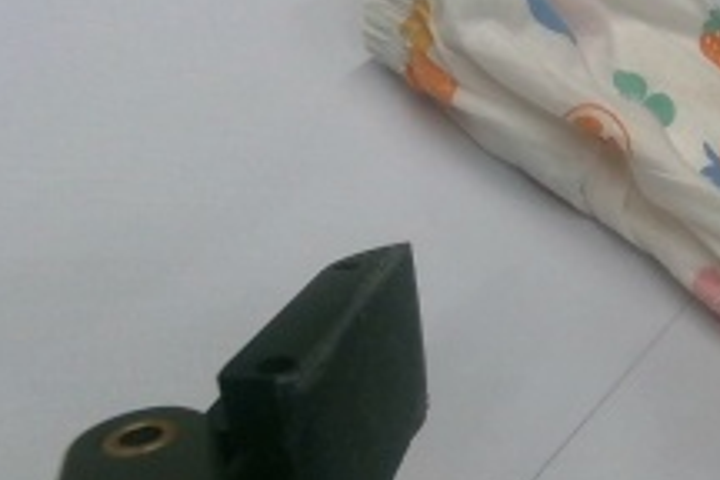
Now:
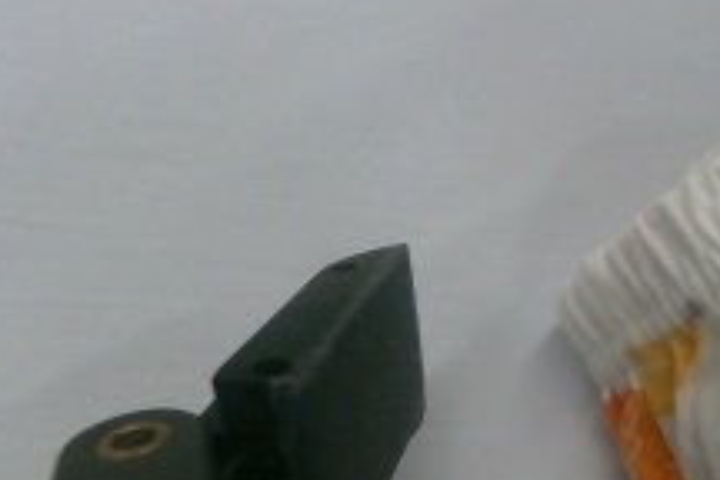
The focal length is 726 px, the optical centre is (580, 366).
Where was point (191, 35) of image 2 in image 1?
[205, 11]
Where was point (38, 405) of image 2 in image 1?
[139, 181]
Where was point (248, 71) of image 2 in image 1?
[241, 30]
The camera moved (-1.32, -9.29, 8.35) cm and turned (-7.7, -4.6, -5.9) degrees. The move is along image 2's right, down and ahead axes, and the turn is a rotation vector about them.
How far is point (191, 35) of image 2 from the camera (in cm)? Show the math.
In image 1: (205, 11)
Lens distortion: small
With the camera's turn undone = (205, 11) rotated by (7.7, 4.6, 5.9) degrees = (294, -140)
Parallax in y = -140 - 35 = -175 px
Pixels from centre = -140 - 366 = -506 px
Depth = (focal length · move down - pixels from centre · move ahead) / parallax = (726 · (-9.29) - (-506) · 8.35) / (-175) = (-6744.54 - (-4225.1)) / (-175) = -2519.44 / (-175) = 14.4 cm
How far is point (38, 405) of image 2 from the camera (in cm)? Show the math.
In image 1: (139, 181)
Lens distortion: small
With the camera's turn undone = (139, 181) rotated by (7.7, 4.6, 5.9) degrees = (223, 41)
Parallax in y = 41 - 405 = -364 px
Pixels from centre = 41 - 366 = -325 px
Depth = (focal length · move down - pixels from centre · move ahead) / parallax = (726 · (-9.29) - (-325) · 8.35) / (-364) = (-6744.54 - (-2713.75)) / (-364) = -4030.79 / (-364) = 11.1 cm
